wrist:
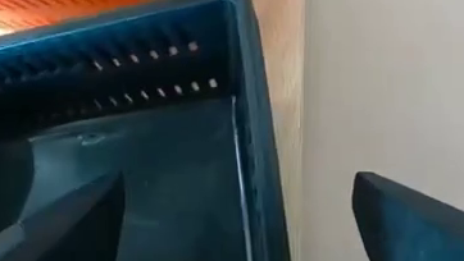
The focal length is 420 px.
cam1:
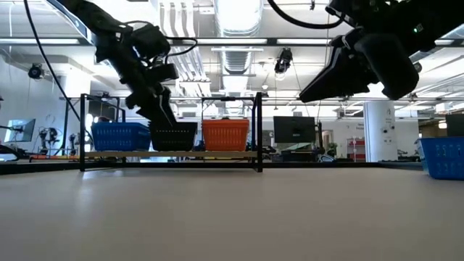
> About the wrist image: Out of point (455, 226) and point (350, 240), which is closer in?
Point (455, 226), I think.
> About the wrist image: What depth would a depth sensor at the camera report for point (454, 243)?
0.073 m, roughly.
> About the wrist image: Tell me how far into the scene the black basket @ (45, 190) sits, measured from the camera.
The black basket @ (45, 190) sits about 0.181 m away.
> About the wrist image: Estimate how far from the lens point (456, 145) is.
Maybe 0.201 m.
